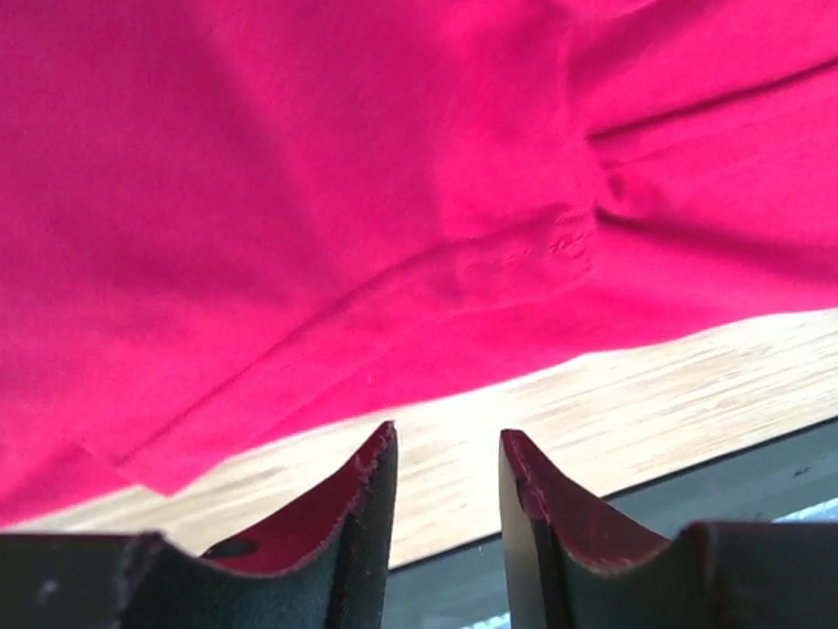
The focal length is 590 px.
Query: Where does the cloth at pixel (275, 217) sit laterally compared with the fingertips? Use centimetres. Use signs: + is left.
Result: +4.3
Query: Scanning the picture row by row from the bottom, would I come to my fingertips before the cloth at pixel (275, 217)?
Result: yes
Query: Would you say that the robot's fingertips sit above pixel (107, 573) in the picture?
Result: yes
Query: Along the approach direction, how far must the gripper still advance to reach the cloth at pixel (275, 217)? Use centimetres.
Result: 3.8
